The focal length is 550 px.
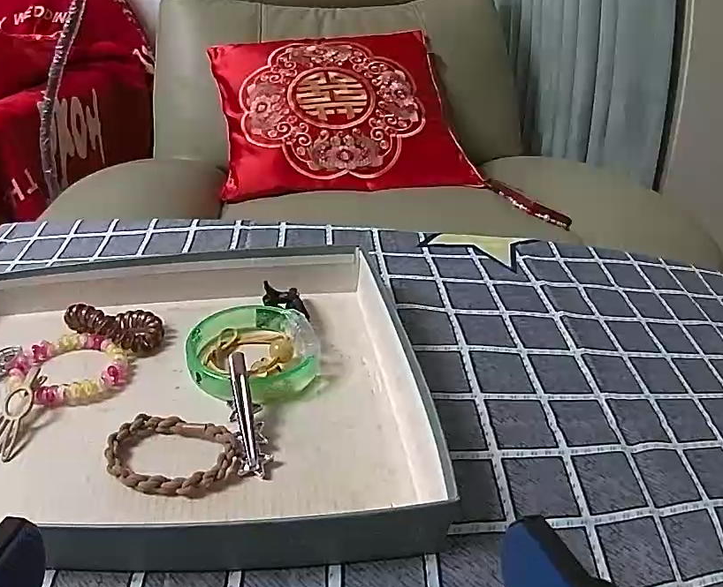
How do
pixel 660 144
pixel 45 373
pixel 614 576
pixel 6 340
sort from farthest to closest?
pixel 660 144, pixel 6 340, pixel 45 373, pixel 614 576

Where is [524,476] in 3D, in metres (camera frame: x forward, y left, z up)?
(0.242, -0.080, -0.084)

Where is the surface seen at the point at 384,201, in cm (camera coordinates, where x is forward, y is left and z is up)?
(77.9, -3.6, 13.2)

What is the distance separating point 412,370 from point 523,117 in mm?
1173

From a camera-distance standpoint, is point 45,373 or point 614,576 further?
point 45,373

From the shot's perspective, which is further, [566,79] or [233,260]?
[566,79]

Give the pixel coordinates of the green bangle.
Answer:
(254, 357)

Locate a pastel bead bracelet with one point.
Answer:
(74, 372)

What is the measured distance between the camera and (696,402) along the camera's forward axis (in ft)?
0.979

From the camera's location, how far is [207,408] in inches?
10.30

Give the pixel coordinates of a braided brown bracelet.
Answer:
(171, 453)

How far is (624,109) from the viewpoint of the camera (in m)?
0.911

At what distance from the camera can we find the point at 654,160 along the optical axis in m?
0.931

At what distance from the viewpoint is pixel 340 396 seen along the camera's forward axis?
28.0 centimetres

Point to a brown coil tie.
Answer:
[118, 325]

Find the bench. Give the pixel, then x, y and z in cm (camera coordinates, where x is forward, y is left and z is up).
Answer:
(597, 437), at (26.8, -13.0, -7.2)

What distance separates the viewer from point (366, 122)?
86.2 cm

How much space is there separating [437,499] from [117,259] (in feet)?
1.091

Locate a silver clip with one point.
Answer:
(247, 413)

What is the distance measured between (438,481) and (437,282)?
0.211 meters

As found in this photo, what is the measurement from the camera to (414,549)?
0.197 meters

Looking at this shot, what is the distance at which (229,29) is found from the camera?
1.005 meters

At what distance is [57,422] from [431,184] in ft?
2.306
